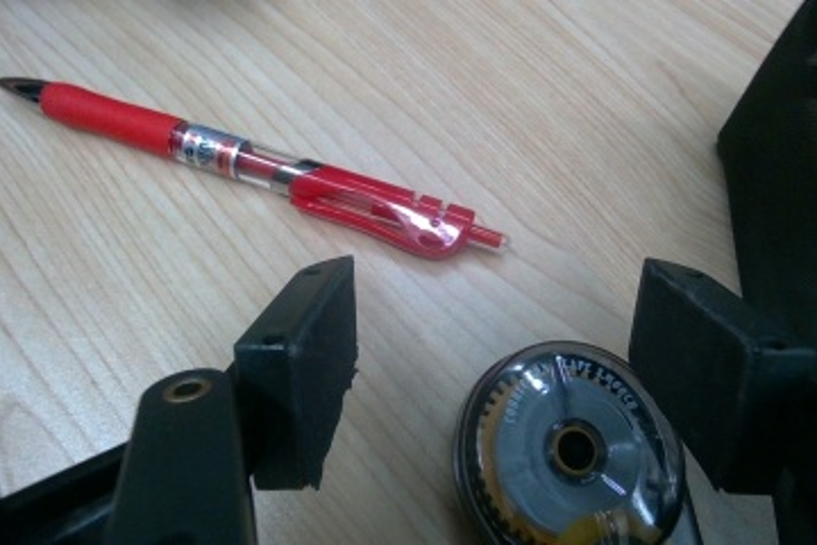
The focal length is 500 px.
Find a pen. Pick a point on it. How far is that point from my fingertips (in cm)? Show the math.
Where the fingertips would meet: pixel (485, 300), depth ≈ 11.2 cm
Pen: pixel (427, 225), depth ≈ 13.2 cm
Ahead = object depth - fingertip depth = 13.2 - 11.2 = 2.0 cm
Right of the fingertips ≈ -1.4 cm
Down from the fingertips ≈ -1.9 cm
Distance = √(ahead² + right² + down²) = √(2.0² + (-1.4)² + (-1.9)²) = 3.1 cm
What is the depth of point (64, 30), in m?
0.160
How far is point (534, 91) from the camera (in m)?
0.175
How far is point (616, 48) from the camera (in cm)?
19.2
